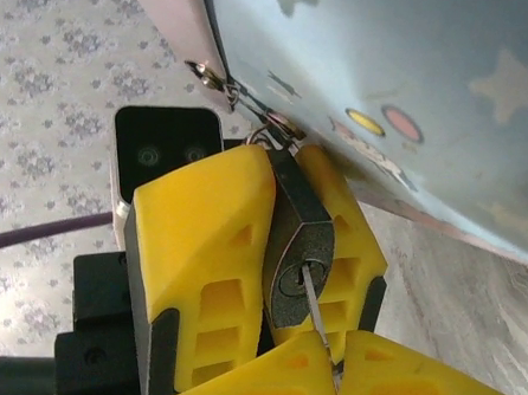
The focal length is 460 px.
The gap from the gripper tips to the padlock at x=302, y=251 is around 0.02m.
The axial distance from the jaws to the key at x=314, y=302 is 0.01m.
